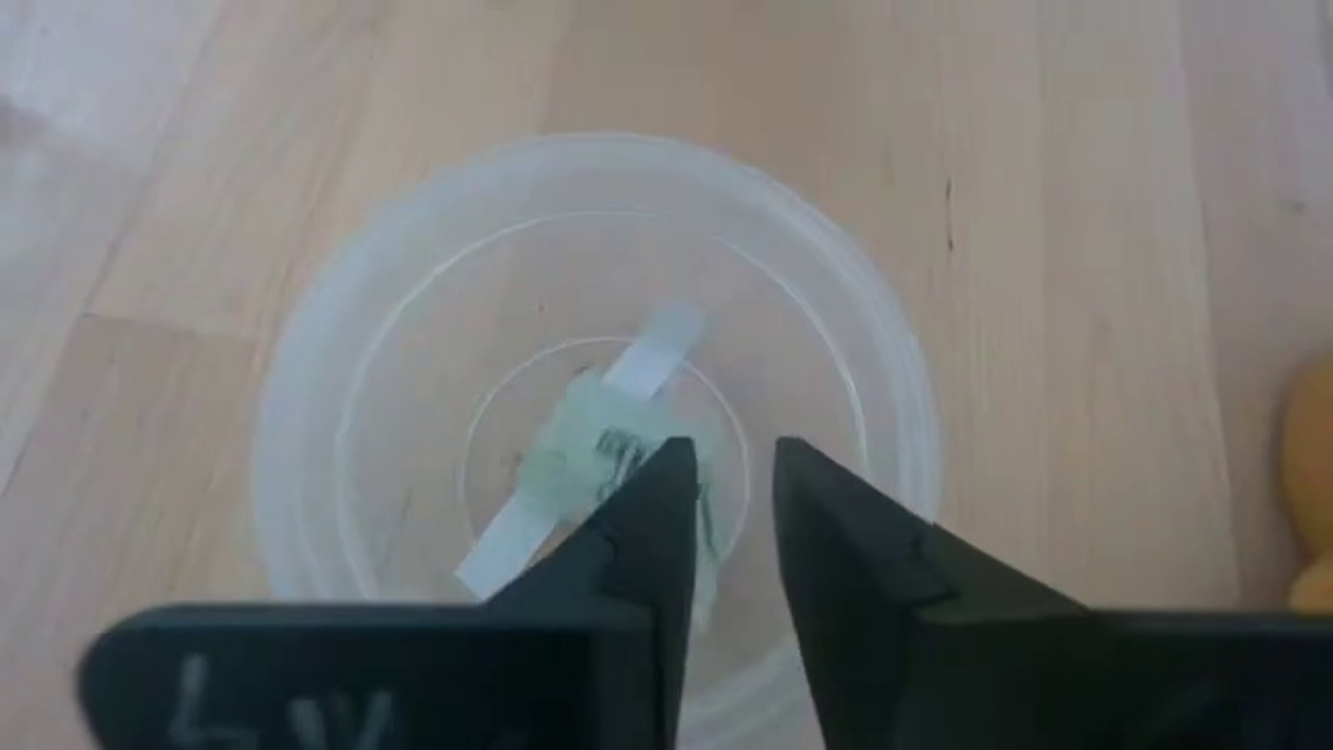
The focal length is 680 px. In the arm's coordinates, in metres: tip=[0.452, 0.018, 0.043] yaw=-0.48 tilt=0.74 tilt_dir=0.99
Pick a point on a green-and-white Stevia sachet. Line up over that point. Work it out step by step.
Green-and-white Stevia sachet: at (605, 430)
Spot straight below the gripper: (698, 530)
Error right in the image ≈ -0.021 m
Error up in the image ≈ 0.021 m
Image right, in the arm's axes = (cos(yaw), sin(yaw)) = (cos(-0.48), sin(-0.48)) = (0.887, -0.462)
Image up, in the arm's axes = (-sin(yaw), cos(yaw)) = (0.462, 0.887)
Move = error right * image right + error up * image up = -0.021 * (0.887, -0.462) + 0.021 * (0.462, 0.887) = (-0.009, 0.028) m
Goal = tip + move = (0.452, 0.018) + (-0.009, 0.028) = (0.443, 0.046) m
Length of the move = sqrt((-0.009)^2 + 0.028^2) = 0.029 m
Lined up before the move (within 0.02 m)? 0.029 >= 0.02, so no
